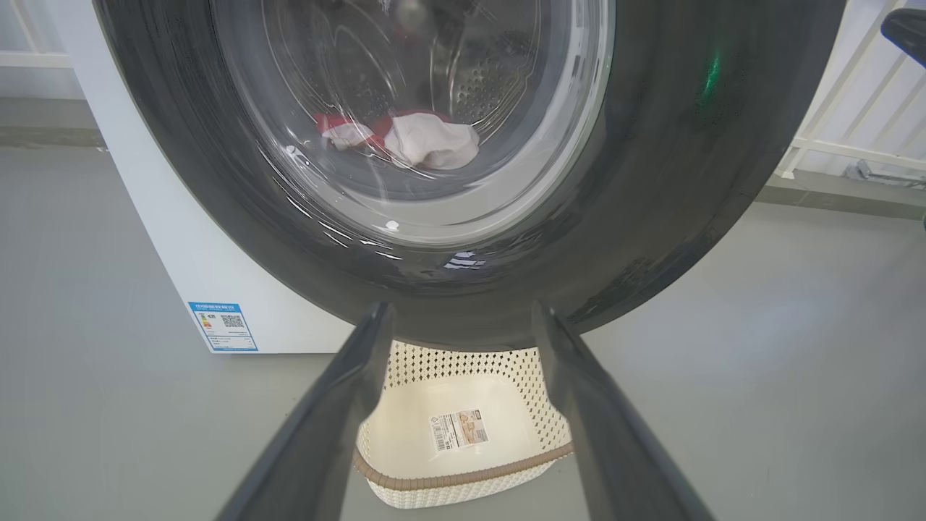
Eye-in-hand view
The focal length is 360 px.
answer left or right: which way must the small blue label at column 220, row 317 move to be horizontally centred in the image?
right
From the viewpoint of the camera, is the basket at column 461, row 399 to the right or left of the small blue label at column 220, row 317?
right
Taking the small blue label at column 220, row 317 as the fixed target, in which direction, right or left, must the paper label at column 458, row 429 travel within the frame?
left
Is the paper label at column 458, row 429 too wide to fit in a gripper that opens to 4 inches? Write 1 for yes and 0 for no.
0
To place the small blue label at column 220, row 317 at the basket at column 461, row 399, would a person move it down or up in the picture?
down
